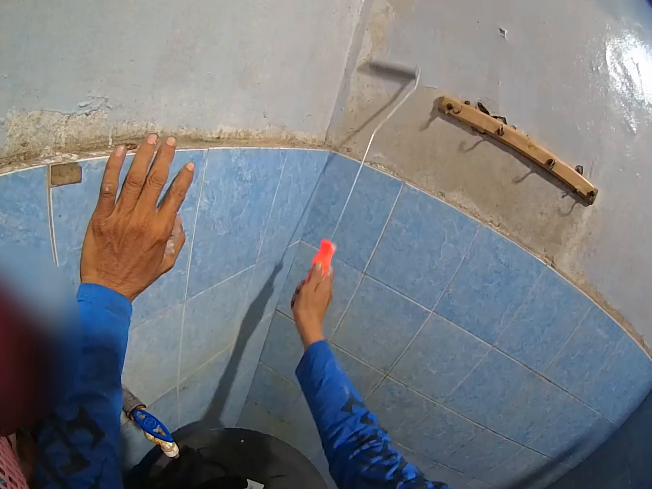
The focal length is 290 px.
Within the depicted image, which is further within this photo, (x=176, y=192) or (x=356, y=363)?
(x=356, y=363)

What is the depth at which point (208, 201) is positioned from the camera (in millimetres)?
377

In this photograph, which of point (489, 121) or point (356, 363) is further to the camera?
point (356, 363)

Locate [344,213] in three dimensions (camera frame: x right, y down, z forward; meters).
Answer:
(0.046, -0.074, 0.711)

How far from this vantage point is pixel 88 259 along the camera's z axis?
213mm

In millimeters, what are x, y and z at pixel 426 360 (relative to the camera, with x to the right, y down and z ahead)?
(282, 305, 719)

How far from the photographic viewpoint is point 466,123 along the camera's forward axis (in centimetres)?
55.6

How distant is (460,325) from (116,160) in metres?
0.76

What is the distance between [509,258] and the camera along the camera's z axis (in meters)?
0.58

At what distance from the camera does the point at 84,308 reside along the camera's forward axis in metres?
0.19

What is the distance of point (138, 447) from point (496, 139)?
1.02 m

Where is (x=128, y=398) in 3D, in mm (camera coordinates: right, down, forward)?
(-267, 217, 298)

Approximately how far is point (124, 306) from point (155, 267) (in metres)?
0.05

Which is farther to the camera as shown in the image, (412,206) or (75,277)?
(412,206)

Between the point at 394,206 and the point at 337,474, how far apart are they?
545 millimetres

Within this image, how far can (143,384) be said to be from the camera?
398 mm

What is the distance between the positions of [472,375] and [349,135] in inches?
27.55

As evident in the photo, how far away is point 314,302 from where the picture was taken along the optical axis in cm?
52.5

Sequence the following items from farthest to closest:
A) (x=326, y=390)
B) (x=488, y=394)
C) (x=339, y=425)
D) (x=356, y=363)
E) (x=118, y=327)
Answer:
1. (x=356, y=363)
2. (x=488, y=394)
3. (x=326, y=390)
4. (x=339, y=425)
5. (x=118, y=327)

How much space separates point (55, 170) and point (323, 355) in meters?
0.45

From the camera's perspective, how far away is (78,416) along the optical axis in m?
0.13

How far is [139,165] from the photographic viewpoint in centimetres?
23.0

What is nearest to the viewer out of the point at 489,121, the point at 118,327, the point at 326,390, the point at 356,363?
the point at 118,327
